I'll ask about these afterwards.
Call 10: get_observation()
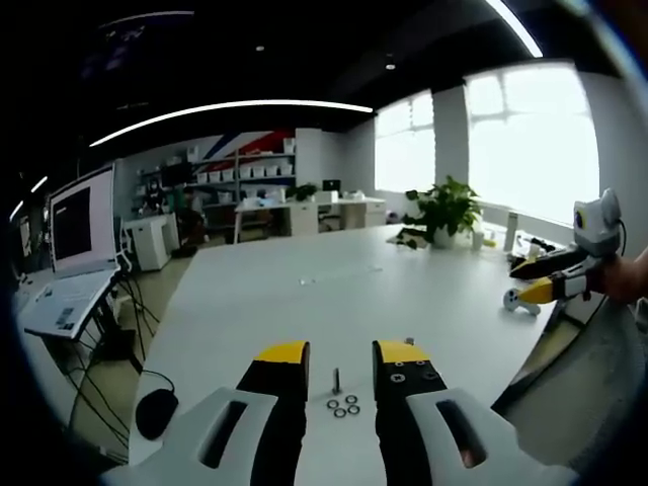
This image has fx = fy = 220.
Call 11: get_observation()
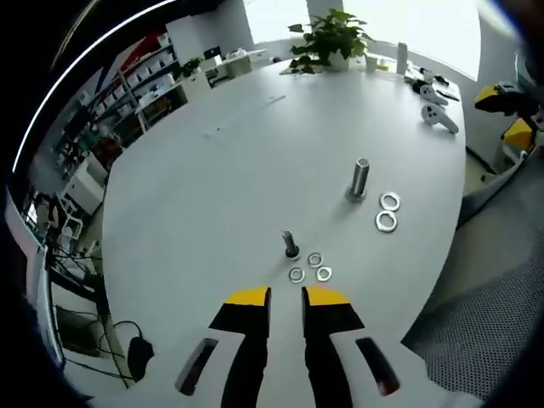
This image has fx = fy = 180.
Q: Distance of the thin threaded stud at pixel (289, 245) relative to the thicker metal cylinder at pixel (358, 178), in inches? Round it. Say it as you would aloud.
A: Five inches
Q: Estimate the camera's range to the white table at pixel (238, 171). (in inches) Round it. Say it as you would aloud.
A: Thirteen inches
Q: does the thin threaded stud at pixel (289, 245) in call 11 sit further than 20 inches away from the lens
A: No
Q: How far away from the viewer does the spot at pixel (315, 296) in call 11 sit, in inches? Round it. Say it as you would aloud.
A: Three inches
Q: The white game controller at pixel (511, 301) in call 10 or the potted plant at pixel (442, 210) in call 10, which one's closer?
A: The white game controller
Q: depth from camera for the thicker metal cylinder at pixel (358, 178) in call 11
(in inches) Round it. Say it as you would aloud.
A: Nine inches
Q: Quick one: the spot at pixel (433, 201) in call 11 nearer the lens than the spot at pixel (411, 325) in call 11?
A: No
